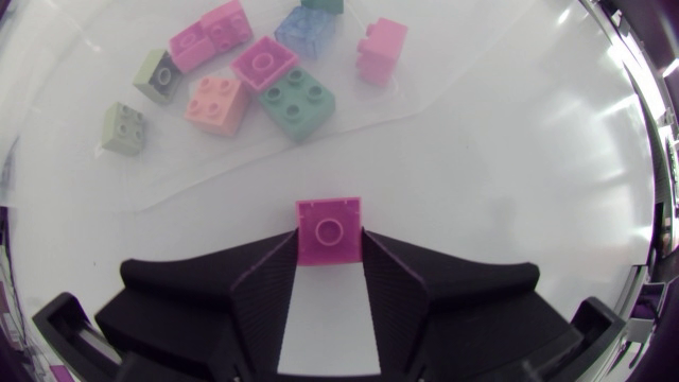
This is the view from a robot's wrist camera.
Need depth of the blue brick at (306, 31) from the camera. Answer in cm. Approx. 13.9 cm
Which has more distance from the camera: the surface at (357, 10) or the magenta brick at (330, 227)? The surface at (357, 10)
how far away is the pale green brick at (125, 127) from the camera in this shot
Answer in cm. Approx. 12.4 cm
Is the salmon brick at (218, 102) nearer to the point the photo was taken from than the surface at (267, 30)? Yes
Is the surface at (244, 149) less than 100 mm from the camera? No
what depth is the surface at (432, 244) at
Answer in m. Approx. 0.128 m
